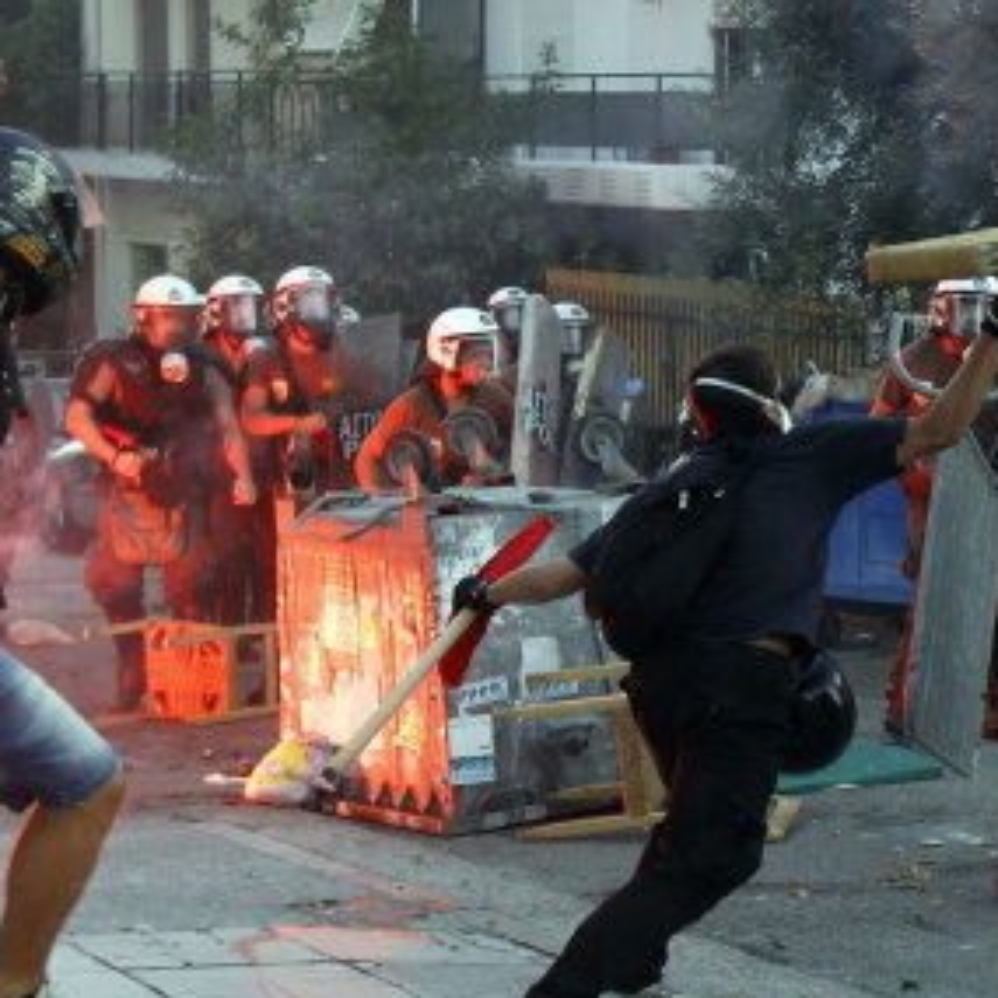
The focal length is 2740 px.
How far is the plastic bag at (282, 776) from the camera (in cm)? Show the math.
Opposite edges: (242, 784), (333, 784)
Physical size ≈ 32.2 cm
Size in the image = 333 − 242 = 91 px
Distance = focal length × physical size ÷ size in the image = 2740 × 32.2 ÷ 91 = 969.5 cm
